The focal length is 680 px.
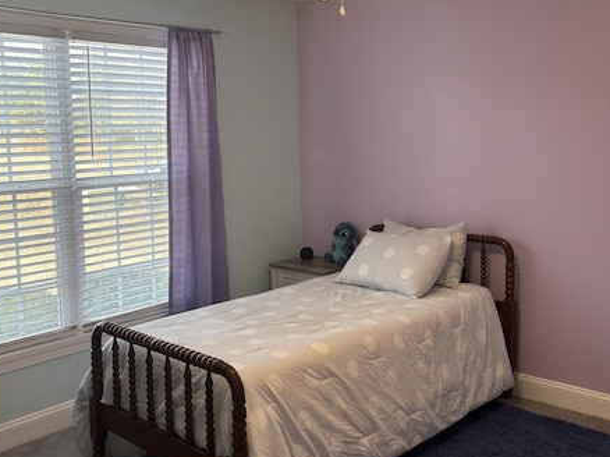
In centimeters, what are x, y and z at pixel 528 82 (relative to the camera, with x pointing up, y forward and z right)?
(77, 354, 118)

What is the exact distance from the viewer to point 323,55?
4453 millimetres

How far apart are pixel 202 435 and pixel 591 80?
2.46 m

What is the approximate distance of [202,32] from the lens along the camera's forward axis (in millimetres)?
3917

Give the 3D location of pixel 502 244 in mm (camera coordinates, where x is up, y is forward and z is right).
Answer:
(-86, 3668, 1065)

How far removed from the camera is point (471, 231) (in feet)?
12.7

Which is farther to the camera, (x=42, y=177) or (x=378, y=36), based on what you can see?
(x=378, y=36)

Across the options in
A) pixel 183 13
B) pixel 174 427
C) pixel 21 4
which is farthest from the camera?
pixel 183 13

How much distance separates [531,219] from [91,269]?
2.35 m

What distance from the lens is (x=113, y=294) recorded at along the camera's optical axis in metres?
3.74

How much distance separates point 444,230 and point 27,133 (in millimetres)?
2209

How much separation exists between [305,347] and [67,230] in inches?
59.8

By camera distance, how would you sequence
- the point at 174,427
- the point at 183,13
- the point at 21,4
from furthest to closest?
the point at 183,13
the point at 21,4
the point at 174,427

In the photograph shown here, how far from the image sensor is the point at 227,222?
4.27 meters

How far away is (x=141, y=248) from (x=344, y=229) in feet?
4.24

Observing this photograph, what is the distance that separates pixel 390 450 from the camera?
2904 mm

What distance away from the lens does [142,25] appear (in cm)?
368

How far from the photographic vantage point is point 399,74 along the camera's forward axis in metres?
4.08

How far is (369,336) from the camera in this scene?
9.55 ft

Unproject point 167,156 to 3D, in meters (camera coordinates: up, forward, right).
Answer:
(0.41, 3.83, -0.77)

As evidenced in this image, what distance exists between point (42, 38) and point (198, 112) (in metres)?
0.95
